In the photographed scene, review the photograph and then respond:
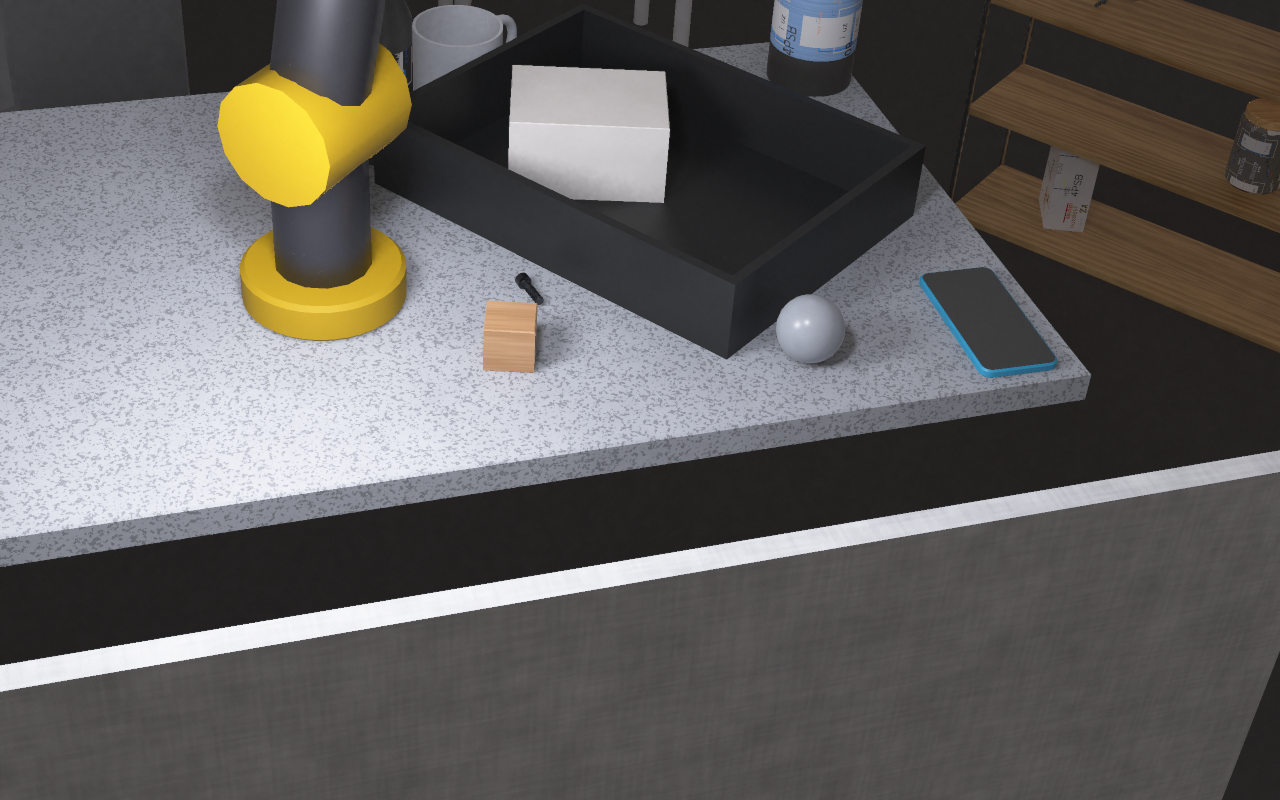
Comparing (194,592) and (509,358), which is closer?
(509,358)

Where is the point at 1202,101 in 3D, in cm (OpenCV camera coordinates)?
(106.5, -56.5, 355.7)

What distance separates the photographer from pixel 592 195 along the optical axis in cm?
172.3

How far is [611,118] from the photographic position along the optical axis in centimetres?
169.0

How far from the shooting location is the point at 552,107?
169.9 centimetres

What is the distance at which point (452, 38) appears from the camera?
1.873 m

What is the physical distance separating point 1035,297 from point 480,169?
1.574 m

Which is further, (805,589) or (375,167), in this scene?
(375,167)

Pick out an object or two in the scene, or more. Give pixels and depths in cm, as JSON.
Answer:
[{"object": "phone", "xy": [987, 322], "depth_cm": 160.4}, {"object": "cube", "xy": [510, 336], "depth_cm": 149.9}]

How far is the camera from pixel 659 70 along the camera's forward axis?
1.845m

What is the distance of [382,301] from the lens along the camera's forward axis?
1540 mm

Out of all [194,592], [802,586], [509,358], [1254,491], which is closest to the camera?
[802,586]

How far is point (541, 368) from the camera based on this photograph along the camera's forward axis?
60.15 inches

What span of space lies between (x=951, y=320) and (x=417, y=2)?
229.7 centimetres

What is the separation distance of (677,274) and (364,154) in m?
0.272

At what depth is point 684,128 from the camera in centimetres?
184.1

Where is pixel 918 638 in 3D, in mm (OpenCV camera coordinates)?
(185, 158, 1247)

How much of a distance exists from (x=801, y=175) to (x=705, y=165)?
9.2 cm
